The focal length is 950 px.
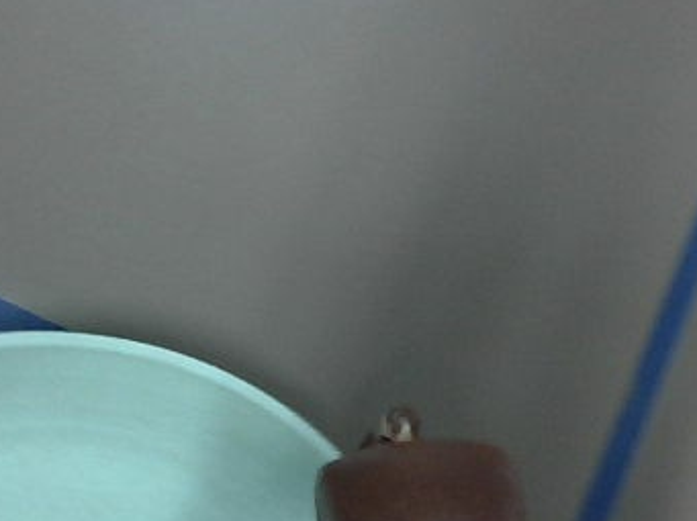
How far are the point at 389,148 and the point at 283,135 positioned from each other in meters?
0.032

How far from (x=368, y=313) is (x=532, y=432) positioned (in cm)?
6.1

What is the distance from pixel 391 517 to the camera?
0.140 meters

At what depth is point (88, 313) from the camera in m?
0.247

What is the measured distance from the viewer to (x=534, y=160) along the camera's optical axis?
0.948ft

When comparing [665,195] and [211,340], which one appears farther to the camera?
[665,195]

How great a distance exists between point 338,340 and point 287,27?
0.090 metres

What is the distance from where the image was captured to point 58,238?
0.812ft

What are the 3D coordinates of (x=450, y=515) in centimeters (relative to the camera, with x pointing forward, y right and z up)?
(14.1, 1.5, -3.9)

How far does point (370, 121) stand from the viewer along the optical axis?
0.906 ft

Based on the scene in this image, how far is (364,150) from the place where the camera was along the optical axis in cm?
27.4

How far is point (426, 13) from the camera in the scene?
11.26 inches

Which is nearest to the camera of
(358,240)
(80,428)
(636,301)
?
(80,428)

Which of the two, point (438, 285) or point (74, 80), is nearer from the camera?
point (74, 80)

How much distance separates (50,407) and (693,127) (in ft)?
0.704

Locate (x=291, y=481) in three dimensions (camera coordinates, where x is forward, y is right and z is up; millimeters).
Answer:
(240, -15, -57)

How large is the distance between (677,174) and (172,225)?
0.526 ft

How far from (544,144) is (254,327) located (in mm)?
107

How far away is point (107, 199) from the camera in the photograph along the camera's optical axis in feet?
0.828

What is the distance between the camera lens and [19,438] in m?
0.231

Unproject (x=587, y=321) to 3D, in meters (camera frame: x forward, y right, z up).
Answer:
(0.287, 0.073, -0.019)

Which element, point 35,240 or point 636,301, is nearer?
point 35,240

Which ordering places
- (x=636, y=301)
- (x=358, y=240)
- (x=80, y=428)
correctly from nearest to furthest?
1. (x=80, y=428)
2. (x=358, y=240)
3. (x=636, y=301)
